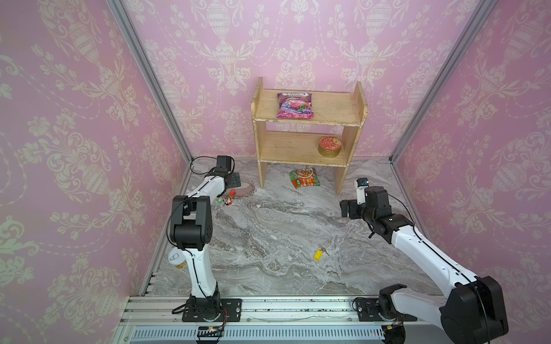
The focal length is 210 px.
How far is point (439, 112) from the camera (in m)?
0.933
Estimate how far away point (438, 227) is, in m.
0.926
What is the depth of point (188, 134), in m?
1.154
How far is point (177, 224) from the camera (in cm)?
54.8
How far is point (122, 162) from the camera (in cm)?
75.8
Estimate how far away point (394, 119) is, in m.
1.071
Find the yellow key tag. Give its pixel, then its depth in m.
(318, 254), 0.877 m
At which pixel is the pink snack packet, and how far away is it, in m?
(294, 105), 0.769 m
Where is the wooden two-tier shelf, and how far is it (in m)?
(341, 115), 0.781 m
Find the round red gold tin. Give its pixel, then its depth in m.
(328, 147), 0.929 m
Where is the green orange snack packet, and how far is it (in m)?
(300, 177), 1.128 m
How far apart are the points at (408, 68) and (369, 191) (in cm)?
59.3
